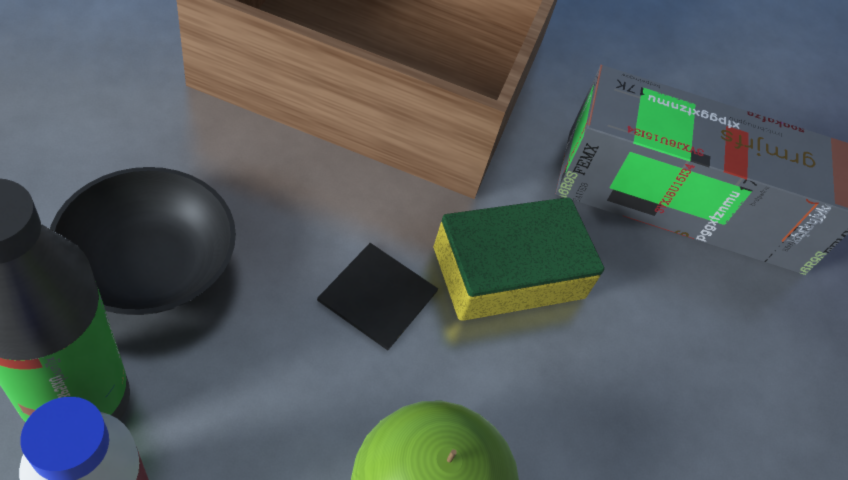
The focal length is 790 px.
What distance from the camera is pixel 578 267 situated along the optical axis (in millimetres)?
480

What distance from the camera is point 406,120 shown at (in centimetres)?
51.0

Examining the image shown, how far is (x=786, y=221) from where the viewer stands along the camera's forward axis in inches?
20.44

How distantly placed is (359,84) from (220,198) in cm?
11.3

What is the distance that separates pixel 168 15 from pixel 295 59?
0.516 ft

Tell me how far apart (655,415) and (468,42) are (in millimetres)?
326

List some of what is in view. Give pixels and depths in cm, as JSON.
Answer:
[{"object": "bowl", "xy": [149, 237], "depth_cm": 48.0}, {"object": "sponge", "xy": [516, 257], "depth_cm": 47.7}]

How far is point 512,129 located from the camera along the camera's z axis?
0.589 m

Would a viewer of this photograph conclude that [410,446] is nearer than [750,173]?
Yes

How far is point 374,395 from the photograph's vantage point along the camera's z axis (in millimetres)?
449

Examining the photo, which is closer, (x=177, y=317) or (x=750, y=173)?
(x=177, y=317)

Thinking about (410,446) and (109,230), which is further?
(109,230)

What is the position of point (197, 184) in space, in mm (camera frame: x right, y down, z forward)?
(-139, -34, 481)

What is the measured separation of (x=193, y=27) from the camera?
513 millimetres

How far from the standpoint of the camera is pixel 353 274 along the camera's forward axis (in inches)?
19.26

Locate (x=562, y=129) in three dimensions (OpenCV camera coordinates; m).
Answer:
(0.105, -0.084, 0.598)

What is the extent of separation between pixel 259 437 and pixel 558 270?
0.199 metres

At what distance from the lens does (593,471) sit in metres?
0.445
